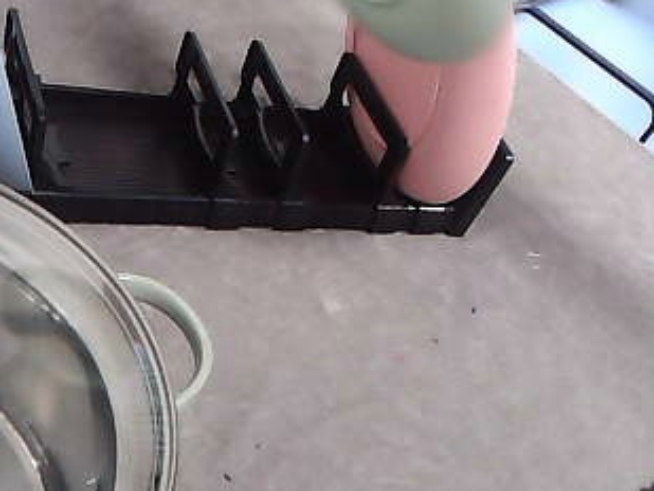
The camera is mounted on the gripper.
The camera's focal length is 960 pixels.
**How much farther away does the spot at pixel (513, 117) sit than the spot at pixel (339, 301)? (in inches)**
11.1

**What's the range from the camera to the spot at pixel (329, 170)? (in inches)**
29.0

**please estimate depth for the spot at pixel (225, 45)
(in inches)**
32.2

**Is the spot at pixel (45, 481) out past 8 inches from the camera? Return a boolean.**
true

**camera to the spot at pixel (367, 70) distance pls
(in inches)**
27.9

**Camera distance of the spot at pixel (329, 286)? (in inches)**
25.5

